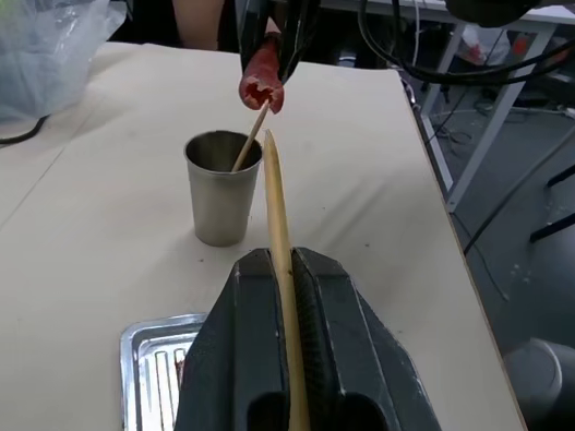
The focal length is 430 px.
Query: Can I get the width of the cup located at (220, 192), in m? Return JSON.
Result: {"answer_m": 0.048}
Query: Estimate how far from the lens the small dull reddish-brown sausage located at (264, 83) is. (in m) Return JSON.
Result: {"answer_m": 0.178}
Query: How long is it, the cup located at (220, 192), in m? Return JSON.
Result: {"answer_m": 0.094}
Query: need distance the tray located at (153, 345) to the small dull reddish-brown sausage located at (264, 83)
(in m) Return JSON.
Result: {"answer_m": 0.189}
